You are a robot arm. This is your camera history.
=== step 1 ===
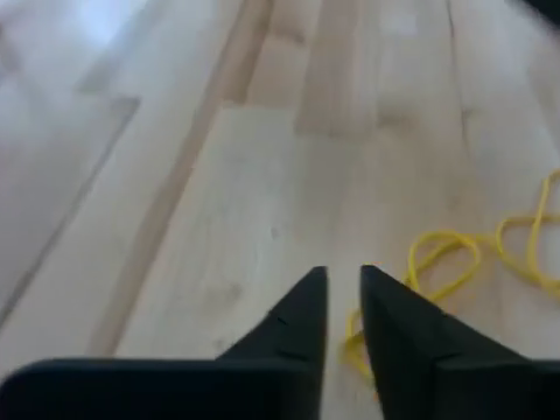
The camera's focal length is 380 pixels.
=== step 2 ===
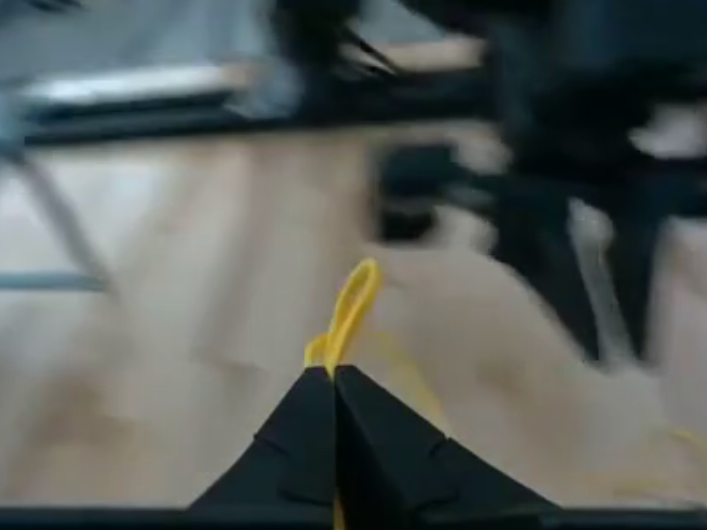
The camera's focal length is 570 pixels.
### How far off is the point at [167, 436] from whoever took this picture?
12.4in

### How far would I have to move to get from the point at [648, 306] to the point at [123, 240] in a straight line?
15.0in

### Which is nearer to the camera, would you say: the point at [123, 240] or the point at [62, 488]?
The point at [62, 488]

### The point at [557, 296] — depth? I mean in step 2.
9.3in

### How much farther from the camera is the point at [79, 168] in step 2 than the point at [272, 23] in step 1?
11.2in

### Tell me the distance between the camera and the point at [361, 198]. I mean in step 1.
6.6in

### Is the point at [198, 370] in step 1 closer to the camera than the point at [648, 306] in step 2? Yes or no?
Yes

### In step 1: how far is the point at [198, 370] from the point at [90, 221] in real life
6.0in

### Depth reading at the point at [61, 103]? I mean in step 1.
8.7in

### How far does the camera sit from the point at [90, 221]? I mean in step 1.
6.6in

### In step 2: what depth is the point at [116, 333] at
14.9in

